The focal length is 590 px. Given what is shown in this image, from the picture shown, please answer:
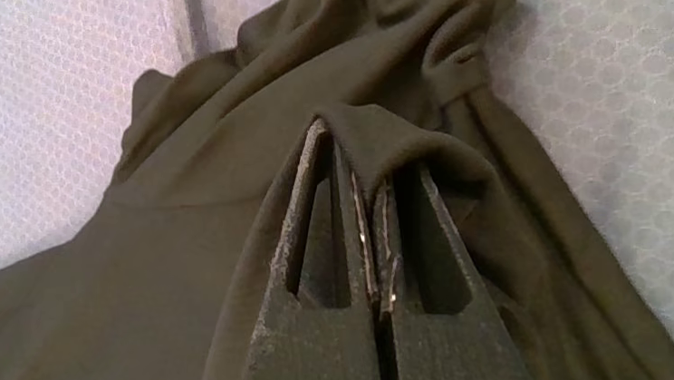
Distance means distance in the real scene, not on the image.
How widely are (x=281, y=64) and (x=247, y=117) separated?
2.8 centimetres

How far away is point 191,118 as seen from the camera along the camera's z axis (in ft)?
0.924

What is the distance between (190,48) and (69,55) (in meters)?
0.104

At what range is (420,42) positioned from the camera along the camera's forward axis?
224 mm

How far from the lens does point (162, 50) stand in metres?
0.315

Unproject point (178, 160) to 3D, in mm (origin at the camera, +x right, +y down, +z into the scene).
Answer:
(-77, -14, 279)

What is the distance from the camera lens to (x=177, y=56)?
0.309m

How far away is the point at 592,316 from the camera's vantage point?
0.200 metres

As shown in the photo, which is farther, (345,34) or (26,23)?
(26,23)

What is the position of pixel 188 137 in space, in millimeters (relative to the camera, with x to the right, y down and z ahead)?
(-73, -26, 279)

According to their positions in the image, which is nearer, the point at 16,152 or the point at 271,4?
the point at 271,4

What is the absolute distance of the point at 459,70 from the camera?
0.212m

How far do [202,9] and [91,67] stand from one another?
93 millimetres

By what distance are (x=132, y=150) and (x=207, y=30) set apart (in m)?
0.074

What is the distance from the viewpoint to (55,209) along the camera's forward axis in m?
0.358

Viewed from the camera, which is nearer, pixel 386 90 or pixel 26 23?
pixel 386 90

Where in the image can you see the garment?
[85,303]

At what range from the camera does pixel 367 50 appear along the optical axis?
0.232 meters
